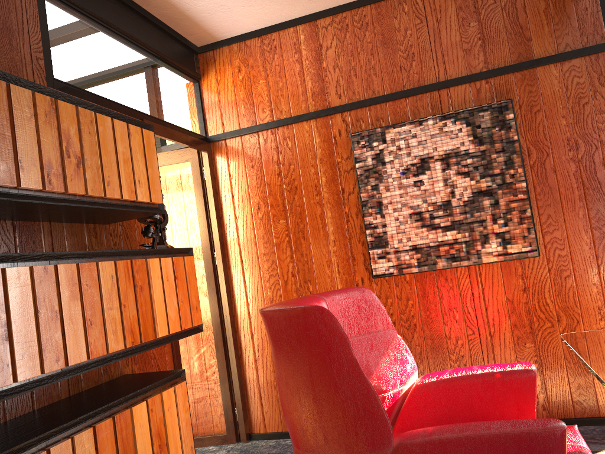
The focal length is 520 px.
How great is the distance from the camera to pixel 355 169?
122 inches

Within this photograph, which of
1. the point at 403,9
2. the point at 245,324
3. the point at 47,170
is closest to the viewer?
the point at 47,170

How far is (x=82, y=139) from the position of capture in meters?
1.80

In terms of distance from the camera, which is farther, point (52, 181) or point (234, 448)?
point (234, 448)

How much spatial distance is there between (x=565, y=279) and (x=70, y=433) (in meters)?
2.46

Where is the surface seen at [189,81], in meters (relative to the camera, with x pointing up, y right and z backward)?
(0.94, -0.73, -3.39)

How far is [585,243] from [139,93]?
2.50 m

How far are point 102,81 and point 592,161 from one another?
2.53 m

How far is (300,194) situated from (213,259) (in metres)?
0.71

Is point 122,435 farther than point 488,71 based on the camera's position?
No

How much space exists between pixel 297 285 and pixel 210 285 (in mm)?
569

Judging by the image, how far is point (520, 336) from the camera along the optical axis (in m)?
2.86

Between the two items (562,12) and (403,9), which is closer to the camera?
(562,12)

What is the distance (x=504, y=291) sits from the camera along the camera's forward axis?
289 centimetres

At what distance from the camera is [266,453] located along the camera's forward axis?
9.95ft

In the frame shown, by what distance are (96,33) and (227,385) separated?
2.15 meters

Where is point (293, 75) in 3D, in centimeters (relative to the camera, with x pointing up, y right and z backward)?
(95, -5, -329)

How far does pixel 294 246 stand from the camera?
10.7 ft

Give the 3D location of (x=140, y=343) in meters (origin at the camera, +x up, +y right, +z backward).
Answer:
(-0.43, -0.60, -1.92)

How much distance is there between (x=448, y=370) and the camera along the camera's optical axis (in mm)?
1669

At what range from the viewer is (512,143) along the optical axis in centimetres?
284

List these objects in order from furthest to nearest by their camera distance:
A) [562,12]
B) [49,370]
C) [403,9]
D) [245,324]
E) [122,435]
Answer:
[245,324] > [403,9] > [562,12] > [122,435] > [49,370]

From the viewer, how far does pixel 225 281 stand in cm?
335
